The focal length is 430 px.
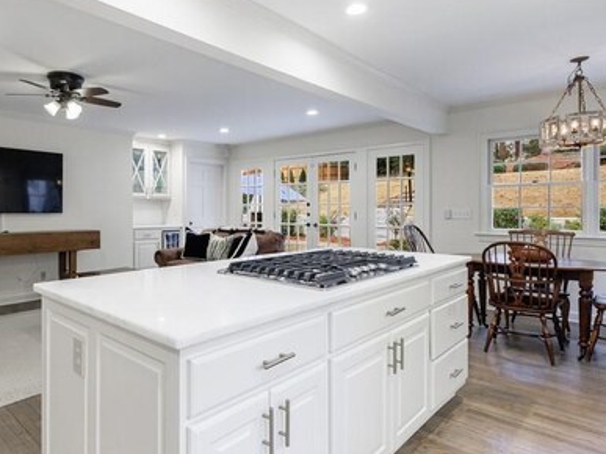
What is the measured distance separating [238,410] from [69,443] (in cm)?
69

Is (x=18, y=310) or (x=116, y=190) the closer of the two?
(x=18, y=310)

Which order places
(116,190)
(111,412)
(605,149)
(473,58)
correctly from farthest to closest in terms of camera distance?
(116,190) > (605,149) > (473,58) > (111,412)

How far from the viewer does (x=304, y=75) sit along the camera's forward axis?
3054 mm

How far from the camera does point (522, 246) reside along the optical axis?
364 cm

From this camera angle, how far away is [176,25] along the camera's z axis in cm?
210

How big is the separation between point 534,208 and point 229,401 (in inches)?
191

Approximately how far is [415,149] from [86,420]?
5286mm

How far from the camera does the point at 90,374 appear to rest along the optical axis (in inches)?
50.3

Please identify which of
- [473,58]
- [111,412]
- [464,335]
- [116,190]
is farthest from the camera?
[116,190]

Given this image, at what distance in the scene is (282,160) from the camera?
7.17m

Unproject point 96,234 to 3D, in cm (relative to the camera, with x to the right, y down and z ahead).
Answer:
(-275, 9, 528)

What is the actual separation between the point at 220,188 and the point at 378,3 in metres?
5.73

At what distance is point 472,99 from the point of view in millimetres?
5132

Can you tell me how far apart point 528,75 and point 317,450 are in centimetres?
403

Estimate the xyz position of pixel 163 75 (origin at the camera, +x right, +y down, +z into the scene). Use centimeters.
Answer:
(-127, -137, 367)

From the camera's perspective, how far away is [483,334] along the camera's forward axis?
441 centimetres

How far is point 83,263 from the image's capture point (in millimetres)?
5700

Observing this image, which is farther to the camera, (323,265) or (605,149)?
(605,149)

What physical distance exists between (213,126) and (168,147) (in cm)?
171

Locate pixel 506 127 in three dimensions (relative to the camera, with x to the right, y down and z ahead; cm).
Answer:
(218, -112, 521)

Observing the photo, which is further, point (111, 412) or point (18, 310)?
point (18, 310)

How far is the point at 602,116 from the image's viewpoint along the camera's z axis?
11.4 feet
